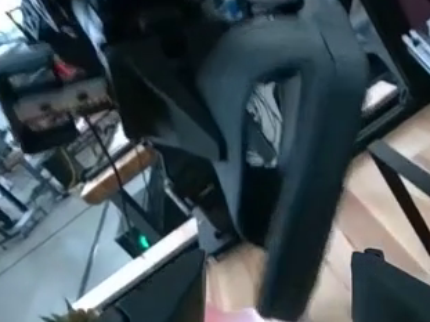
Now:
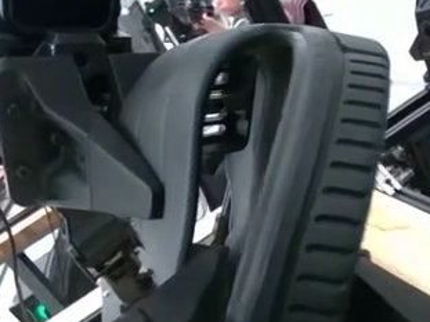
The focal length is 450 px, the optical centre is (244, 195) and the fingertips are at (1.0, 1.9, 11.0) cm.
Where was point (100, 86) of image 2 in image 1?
[179, 48]
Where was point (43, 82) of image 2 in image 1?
[140, 59]
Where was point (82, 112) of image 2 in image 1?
[167, 80]
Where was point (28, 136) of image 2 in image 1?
[133, 92]
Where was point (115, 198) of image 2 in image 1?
[194, 144]
